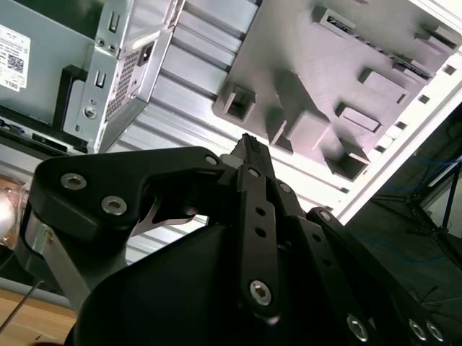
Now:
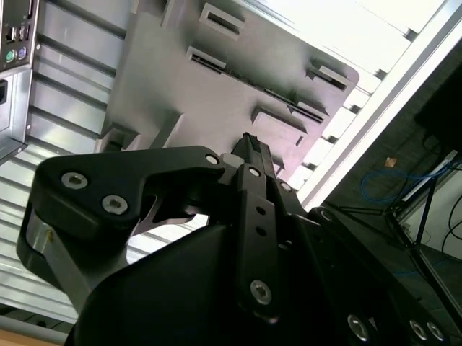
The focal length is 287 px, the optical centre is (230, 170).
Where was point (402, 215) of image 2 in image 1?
[423, 203]
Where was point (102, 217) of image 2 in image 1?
on the gripper
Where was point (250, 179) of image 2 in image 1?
on the gripper
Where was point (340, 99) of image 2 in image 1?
[442, 60]
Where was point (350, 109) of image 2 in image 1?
[446, 70]
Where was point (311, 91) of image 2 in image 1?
[415, 53]
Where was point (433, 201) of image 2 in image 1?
[457, 186]
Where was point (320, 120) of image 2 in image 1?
[428, 77]
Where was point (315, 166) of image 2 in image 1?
[405, 125]
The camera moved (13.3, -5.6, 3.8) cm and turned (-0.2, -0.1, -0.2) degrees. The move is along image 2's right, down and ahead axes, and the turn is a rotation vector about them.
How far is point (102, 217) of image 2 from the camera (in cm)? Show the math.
Same point in image 1: it moves with the camera, so can't triangulate
Depth ≈ 7.0 cm
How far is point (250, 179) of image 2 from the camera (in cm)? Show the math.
Same point in image 1: it moves with the camera, so can't triangulate
Depth ≈ 11.8 cm
